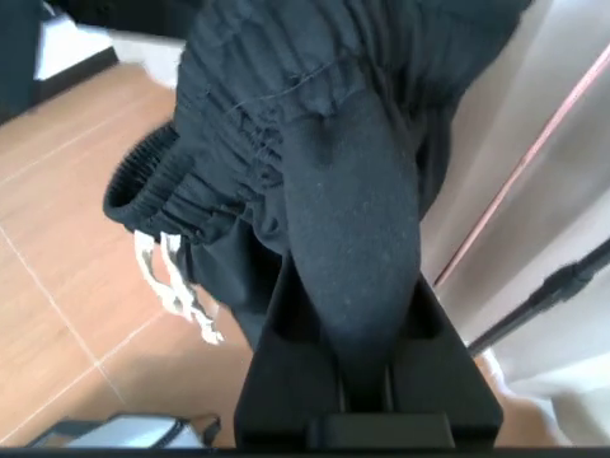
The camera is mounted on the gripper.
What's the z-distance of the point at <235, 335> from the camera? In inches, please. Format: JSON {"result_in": 49.8}
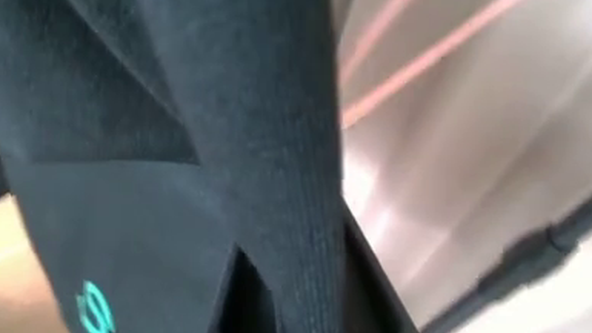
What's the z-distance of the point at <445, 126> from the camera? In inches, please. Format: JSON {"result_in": 28.1}
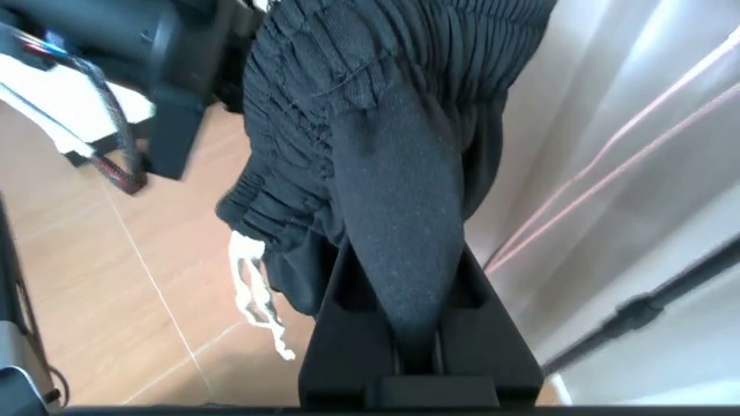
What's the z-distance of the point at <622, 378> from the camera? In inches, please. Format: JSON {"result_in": 34.4}
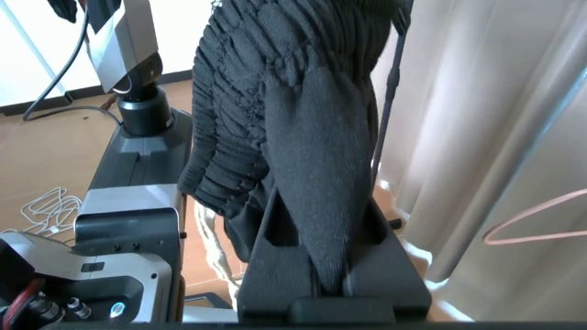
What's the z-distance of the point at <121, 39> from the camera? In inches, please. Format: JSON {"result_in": 16.5}
